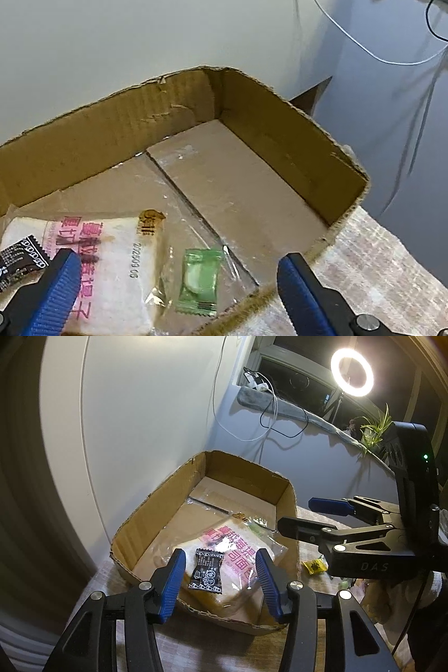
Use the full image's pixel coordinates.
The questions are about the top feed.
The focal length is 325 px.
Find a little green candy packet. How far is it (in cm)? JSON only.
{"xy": [199, 281], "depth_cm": 20.0}
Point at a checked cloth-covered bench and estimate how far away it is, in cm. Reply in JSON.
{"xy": [411, 286], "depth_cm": 18.5}
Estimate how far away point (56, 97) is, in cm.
26.8
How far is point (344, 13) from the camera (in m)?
0.483
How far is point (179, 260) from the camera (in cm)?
21.3
